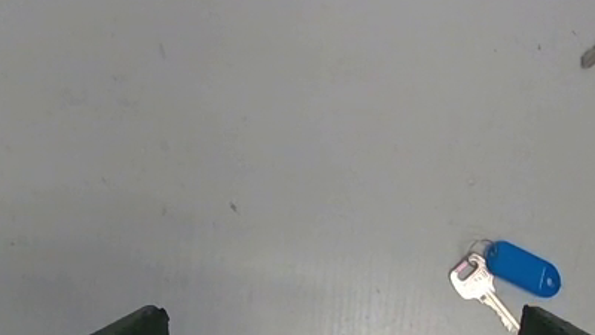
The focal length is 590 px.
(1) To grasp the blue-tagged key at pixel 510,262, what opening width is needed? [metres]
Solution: 0.021 m
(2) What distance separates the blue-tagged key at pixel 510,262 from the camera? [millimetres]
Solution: 329 mm
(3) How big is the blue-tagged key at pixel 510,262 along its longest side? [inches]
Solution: 1.9 in
